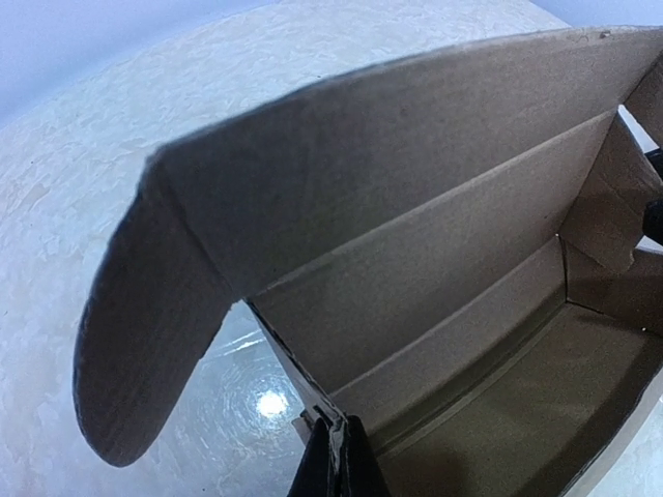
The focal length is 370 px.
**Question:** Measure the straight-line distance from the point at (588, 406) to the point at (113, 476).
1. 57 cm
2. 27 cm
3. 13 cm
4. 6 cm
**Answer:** 2. 27 cm

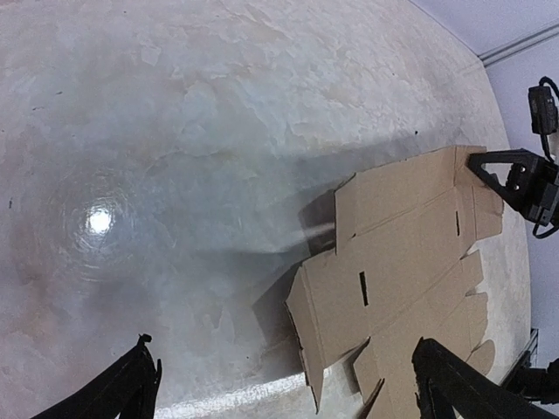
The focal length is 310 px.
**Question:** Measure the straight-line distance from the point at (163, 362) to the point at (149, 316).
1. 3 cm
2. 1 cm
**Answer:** 1. 3 cm

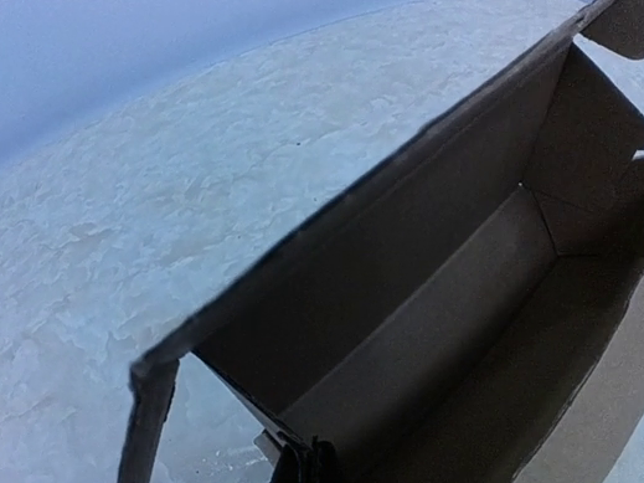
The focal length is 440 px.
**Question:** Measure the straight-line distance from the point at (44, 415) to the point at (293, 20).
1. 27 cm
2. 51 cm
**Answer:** 2. 51 cm

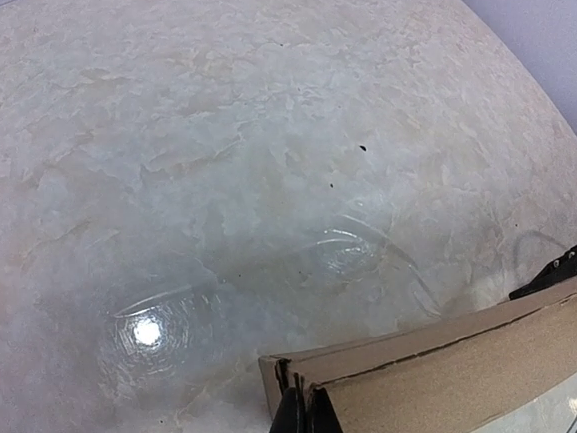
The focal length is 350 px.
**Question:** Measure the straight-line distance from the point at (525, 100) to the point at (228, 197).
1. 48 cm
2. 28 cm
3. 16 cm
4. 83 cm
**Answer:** 1. 48 cm

